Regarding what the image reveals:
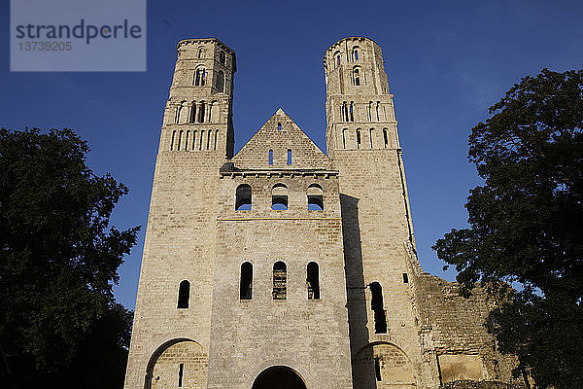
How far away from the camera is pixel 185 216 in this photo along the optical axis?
25.4m

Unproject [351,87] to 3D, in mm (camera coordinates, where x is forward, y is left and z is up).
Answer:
(30391, -3907, 7020)

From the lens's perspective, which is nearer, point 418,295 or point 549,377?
point 549,377

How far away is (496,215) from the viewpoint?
1883 cm

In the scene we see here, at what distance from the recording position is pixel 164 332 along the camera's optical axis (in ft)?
73.3

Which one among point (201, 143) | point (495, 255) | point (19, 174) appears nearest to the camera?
point (495, 255)

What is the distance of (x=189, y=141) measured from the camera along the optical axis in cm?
2789

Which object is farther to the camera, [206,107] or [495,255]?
[206,107]

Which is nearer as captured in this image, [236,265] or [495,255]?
[495,255]

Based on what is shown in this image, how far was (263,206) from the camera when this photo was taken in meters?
24.1

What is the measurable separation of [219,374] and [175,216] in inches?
358

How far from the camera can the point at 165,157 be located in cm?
2727

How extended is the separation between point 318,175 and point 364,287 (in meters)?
6.32

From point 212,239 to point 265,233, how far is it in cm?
328

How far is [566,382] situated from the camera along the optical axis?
15.1 m

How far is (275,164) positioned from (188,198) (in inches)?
208

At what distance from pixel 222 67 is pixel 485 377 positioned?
2416cm

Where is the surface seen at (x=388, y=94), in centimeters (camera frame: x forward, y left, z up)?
(2994, -623, 641)

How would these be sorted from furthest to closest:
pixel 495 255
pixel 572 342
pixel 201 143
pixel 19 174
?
pixel 201 143 → pixel 19 174 → pixel 495 255 → pixel 572 342

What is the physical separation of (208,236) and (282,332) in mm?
6860

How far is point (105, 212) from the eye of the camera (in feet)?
80.9

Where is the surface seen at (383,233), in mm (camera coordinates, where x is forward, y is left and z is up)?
(25422, -5022, -2152)

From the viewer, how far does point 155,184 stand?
2636 cm
